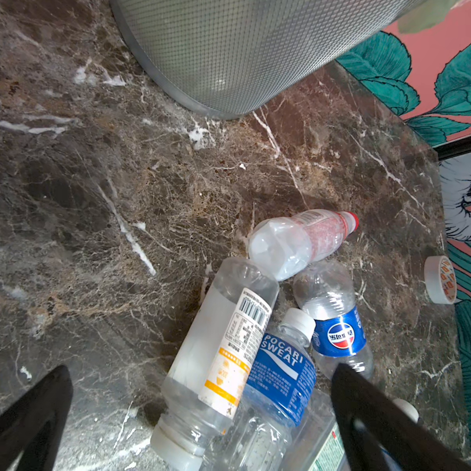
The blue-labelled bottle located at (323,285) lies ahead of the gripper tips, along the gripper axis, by 16.4 centimeters.
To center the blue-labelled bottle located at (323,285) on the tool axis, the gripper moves 13.6 centimeters to the right and 9.1 centimeters down.
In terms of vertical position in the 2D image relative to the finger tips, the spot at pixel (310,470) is further down.
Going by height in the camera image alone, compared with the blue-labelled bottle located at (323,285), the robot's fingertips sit lower.
